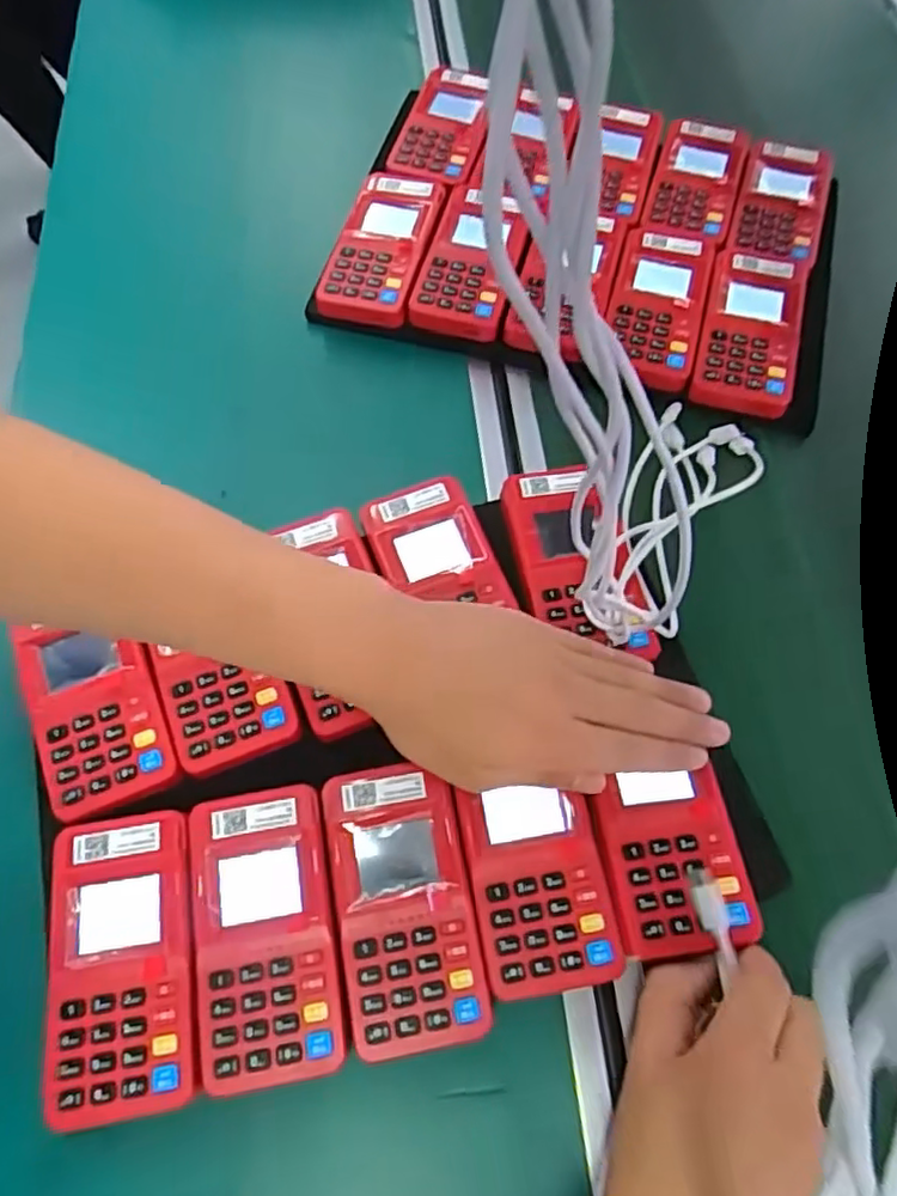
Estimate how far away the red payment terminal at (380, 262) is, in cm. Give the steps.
Opposite edges: (402, 177), (354, 325)
Real span: about 10.6 cm
Span in pixels = sqrt((402 - 354)^2 + (325 - 177)^2) = 156 px
Focal length: about 750 px
Depth = focal length * real span / span in pixels = 750 * 10.6 / 156 = 51.0 cm
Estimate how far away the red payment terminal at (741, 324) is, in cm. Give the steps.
Opposite edges: (764, 257), (735, 414)
Real span: about 9.9 cm
Span in pixels = sqrt((764 - 735)^2 + (414 - 257)^2) = 160 px
Depth = focal length * real span / span in pixels = 750 * 9.9 / 160 = 46.4 cm
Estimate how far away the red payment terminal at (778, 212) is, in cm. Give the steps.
Opposite edges: (794, 145), (769, 260)
Real span: about 7.7 cm
Span in pixels = sqrt((794 - 769)^2 + (260 - 145)^2) = 118 px
Depth = focal length * real span / span in pixels = 750 * 7.7 / 118 = 48.9 cm
